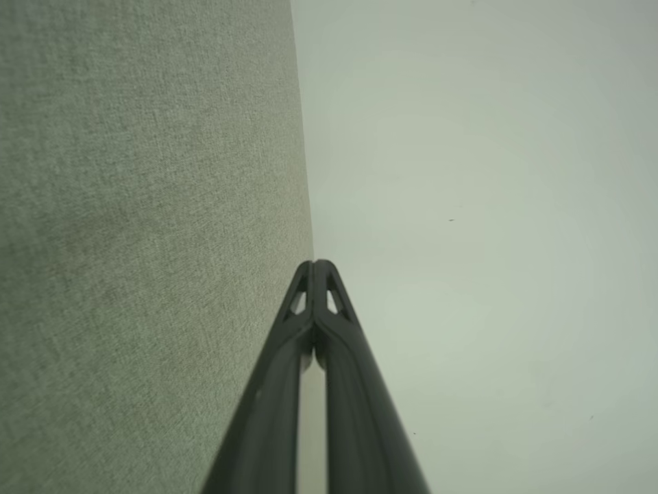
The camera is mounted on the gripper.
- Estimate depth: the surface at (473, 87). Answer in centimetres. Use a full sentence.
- From where the picture was taken, the surface at (473, 87) is about 44.4 centimetres away.
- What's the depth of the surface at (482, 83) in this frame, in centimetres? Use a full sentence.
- The distance between the lens and the surface at (482, 83) is 44.3 centimetres.
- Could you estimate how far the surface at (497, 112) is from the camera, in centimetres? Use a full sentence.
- The camera sees the surface at (497, 112) at a depth of 44.5 centimetres.
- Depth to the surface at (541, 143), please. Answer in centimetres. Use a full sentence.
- Along the camera's viewing axis, the surface at (541, 143) is 45.3 centimetres out.
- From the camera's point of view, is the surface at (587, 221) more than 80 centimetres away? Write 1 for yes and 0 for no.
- 0
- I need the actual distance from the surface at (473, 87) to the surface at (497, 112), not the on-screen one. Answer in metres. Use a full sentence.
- The direct distance between the surface at (473, 87) and the surface at (497, 112) works out to 0.045 metres.
